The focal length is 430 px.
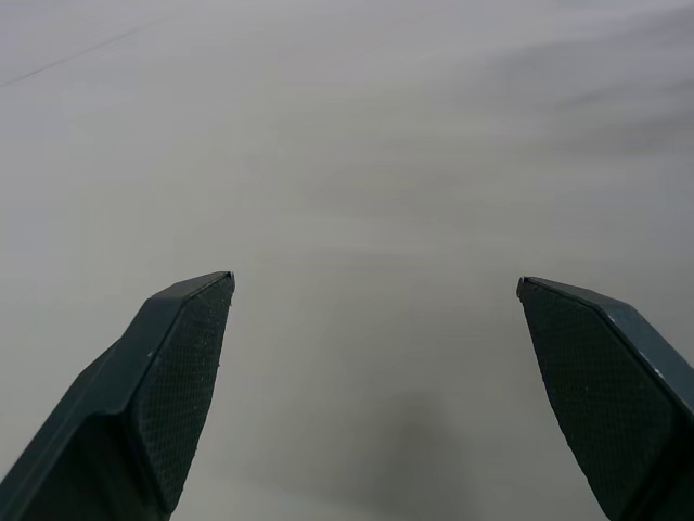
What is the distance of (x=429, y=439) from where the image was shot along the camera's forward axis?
0.107 metres

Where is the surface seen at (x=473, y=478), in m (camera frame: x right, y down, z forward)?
(0.028, 0.049, 0.095)

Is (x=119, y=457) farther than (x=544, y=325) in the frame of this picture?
No

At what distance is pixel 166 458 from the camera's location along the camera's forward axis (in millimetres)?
65

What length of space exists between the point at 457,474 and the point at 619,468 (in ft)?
0.133

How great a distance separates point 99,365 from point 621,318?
0.082 m

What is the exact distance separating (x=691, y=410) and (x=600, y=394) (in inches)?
0.58

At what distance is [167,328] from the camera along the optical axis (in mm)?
66

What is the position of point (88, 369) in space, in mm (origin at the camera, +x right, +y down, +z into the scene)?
(-38, 16, 62)

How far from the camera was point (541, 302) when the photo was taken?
0.090 m

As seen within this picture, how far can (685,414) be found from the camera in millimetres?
56

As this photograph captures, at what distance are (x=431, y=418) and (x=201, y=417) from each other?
0.059 metres

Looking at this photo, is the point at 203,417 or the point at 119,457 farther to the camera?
the point at 203,417

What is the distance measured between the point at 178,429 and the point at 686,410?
0.242 ft

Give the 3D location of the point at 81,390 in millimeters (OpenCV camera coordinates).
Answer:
(-37, 18, 58)

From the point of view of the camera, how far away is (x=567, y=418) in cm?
7.9

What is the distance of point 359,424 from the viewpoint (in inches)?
4.40

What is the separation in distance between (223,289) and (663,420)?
0.082m

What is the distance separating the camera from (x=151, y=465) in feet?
0.198

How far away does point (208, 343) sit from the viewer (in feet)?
0.277
